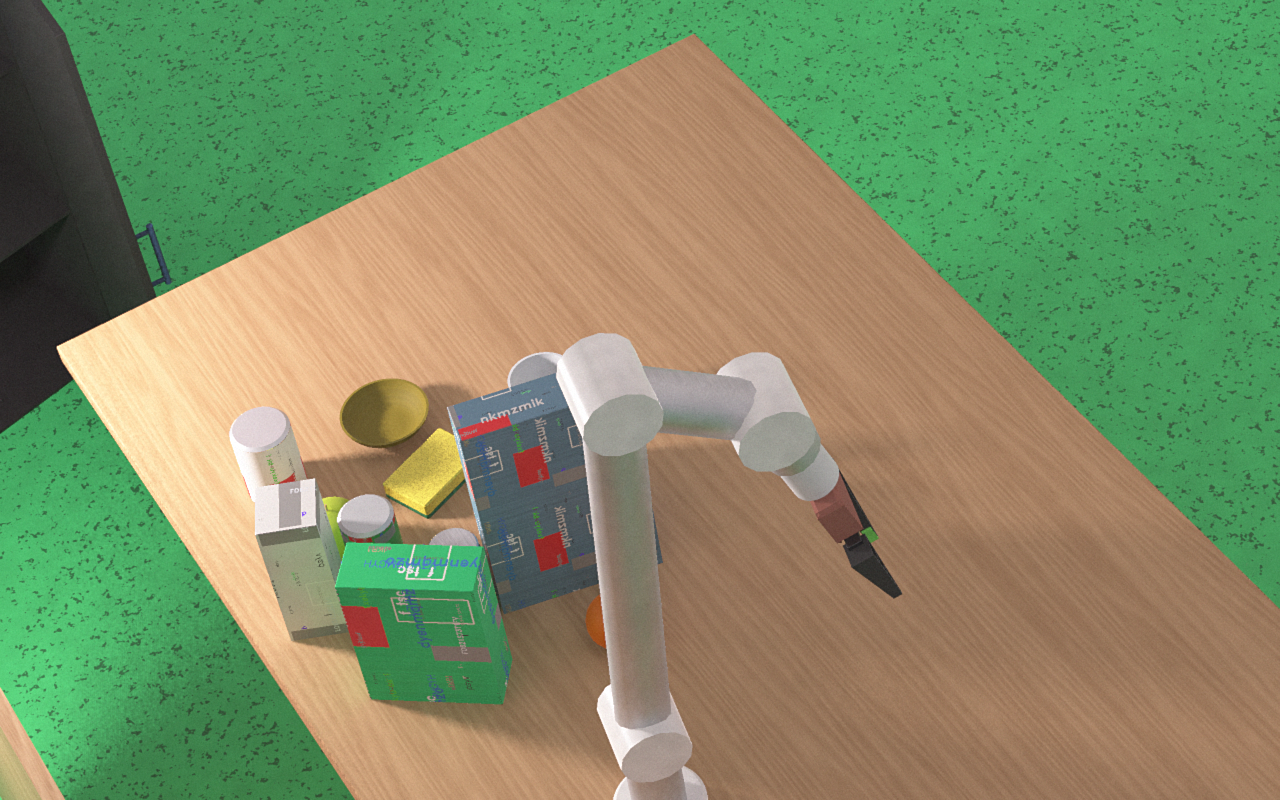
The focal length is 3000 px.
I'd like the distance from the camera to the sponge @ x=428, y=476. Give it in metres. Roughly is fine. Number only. 3.6
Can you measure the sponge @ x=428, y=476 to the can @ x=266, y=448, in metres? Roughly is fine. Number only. 0.2
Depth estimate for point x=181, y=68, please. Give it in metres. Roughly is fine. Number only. 5.6
